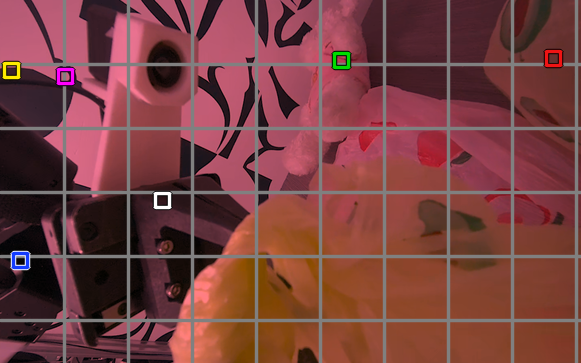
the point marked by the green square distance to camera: 46.1 centimeters
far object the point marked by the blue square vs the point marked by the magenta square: the point marked by the magenta square
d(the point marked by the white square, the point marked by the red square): 21.7 centimeters
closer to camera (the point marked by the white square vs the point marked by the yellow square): the point marked by the white square
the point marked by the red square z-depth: 16.5 centimeters
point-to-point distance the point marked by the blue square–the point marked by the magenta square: 43.3 centimeters
